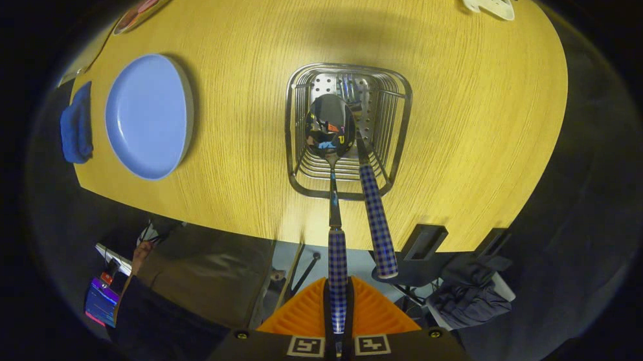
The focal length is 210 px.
(1) Answer this for the image: the point at (466,239) closer to the camera than the holder at (383,120)?
[1] Yes [2] No
Solution: [2] No
(2) Answer this for the image: the desk at (244,53) closer to the camera than the point at (465,149)?
[1] Yes [2] No
Solution: [1] Yes
(3) Answer this for the image: the point at (267,149) closer to the camera than the point at (353,109)?
[1] No [2] Yes
Solution: [1] No
(4) Answer this for the image: the point at (452,87) closer to the camera than the point at (193,139)?
[1] Yes [2] No
Solution: [1] Yes
(5) I'd like the distance from the camera to the point at (396,42).
[1] 170 millimetres [2] 335 millimetres
Solution: [1] 170 millimetres
